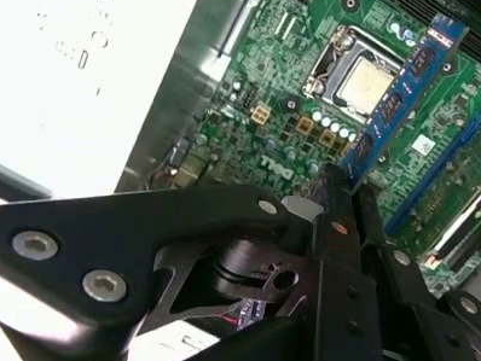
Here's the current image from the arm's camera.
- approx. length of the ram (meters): 0.058
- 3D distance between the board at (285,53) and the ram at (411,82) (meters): 0.183
